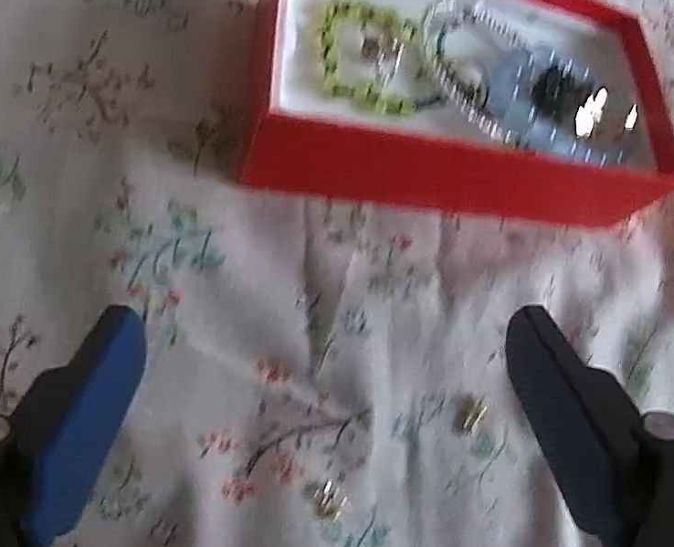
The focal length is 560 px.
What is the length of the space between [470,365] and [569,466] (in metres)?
0.128

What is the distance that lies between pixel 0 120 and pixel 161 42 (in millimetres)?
74

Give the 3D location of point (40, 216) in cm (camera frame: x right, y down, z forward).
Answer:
(-10.7, -1.7, 18.3)

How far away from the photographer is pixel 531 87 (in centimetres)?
20.7

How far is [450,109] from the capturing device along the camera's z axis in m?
0.197

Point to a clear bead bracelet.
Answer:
[458, 59]

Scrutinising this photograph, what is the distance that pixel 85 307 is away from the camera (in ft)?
0.586

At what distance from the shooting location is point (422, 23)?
0.669ft

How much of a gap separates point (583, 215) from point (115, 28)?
21.8cm

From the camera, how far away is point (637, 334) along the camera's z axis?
23.8cm

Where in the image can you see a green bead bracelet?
[345, 49]

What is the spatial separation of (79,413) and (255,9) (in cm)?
20.0

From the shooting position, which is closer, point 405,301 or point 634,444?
point 634,444

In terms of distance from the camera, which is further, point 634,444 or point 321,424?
point 321,424

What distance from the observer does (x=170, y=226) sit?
0.620 feet

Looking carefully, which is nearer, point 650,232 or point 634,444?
point 634,444

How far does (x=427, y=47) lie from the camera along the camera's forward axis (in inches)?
7.94

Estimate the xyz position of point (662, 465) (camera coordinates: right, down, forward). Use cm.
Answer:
(4.7, 3.0, 7.0)

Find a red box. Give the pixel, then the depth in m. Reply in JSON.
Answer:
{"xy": [437, 178], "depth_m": 0.196}

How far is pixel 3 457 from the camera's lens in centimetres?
6.9
